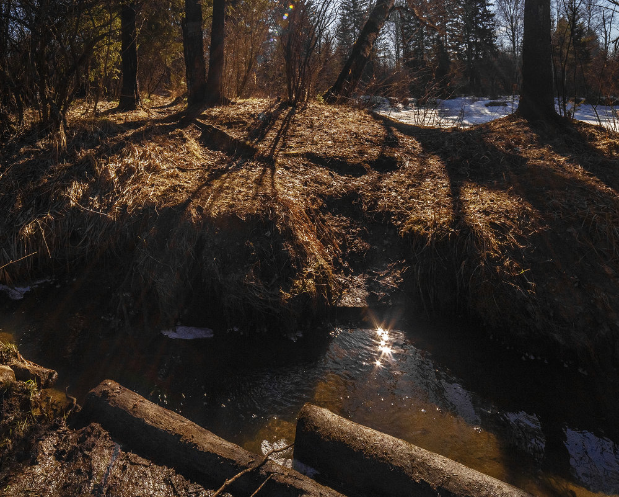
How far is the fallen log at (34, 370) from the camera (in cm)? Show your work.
Edge pixels: (7, 362), (54, 383)
True size ≈ 34.1 cm
Apparent size = √((54 − 7)² + (383 − 362)²) = 51 px
Focal length ≈ 410 px
Distance from the camera = focal length × true size ÷ apparent size = 410 × 34.1 ÷ 51 = 274.1 cm
